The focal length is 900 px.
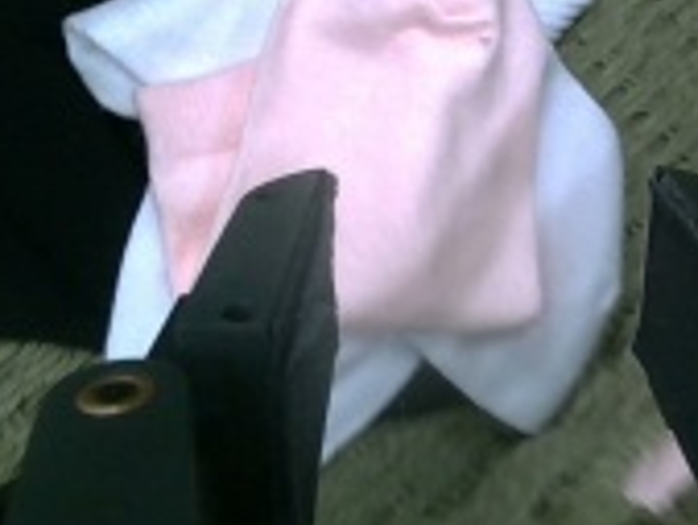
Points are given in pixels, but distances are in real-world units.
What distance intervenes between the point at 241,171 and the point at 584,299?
3.46 inches

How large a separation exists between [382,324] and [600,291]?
5.7cm

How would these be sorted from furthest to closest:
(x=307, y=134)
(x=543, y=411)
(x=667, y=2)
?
(x=667, y=2)
(x=543, y=411)
(x=307, y=134)

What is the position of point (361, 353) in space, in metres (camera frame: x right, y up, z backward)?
(0.003, -0.021, -0.212)

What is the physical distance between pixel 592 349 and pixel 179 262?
0.10 m

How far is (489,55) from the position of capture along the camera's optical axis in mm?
195

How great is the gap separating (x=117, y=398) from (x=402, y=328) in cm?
13.6

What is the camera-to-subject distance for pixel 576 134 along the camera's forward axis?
22.4 centimetres

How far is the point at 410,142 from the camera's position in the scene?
19.5cm

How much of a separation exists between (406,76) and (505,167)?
1.26 inches

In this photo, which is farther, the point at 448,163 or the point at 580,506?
the point at 448,163

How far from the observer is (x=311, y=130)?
0.639 feet

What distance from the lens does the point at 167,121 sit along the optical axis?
0.20 metres

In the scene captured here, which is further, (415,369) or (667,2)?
(667,2)

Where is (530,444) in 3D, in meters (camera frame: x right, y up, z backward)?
(0.044, -0.044, -0.218)

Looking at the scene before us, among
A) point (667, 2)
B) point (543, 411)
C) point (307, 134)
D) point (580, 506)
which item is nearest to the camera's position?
point (580, 506)

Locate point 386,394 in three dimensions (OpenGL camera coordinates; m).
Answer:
(0.009, -0.031, -0.216)

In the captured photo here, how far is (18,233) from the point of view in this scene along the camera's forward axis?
0.21m

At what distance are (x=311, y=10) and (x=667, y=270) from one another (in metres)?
0.12

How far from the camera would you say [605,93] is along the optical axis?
0.24 m

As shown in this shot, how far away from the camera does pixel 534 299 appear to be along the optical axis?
20.7 cm

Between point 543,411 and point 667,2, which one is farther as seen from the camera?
point 667,2

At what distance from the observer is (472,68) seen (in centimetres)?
19.5
